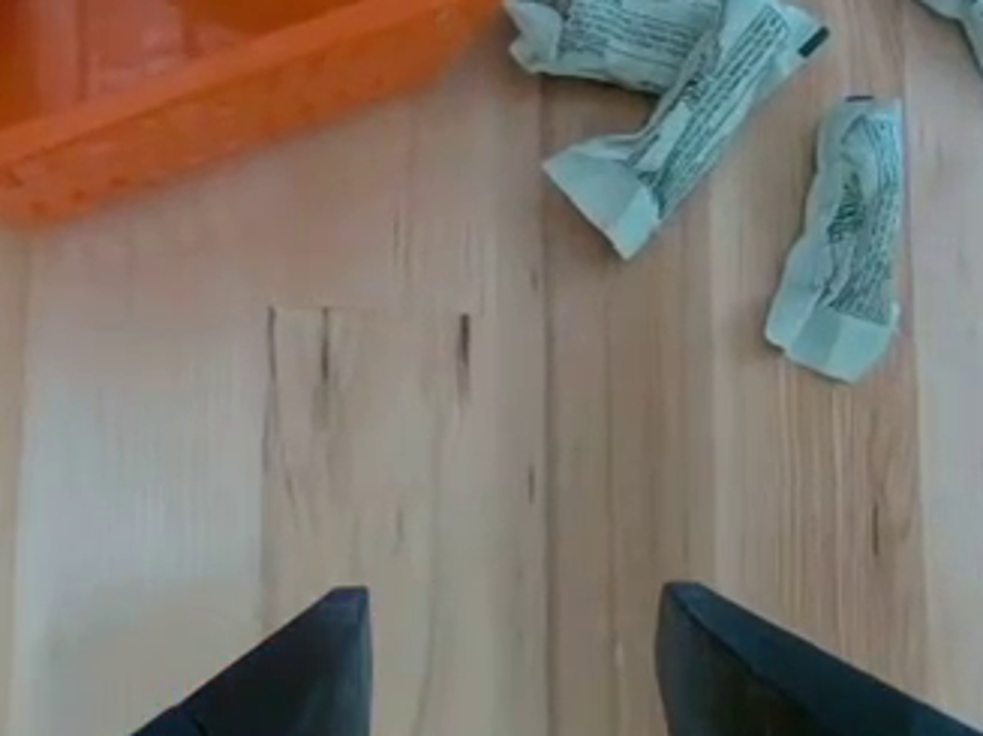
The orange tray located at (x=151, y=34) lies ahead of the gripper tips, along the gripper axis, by 10 cm.
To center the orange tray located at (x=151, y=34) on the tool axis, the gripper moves 7 cm left and 7 cm up.
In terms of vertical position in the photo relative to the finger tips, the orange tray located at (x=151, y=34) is further up.
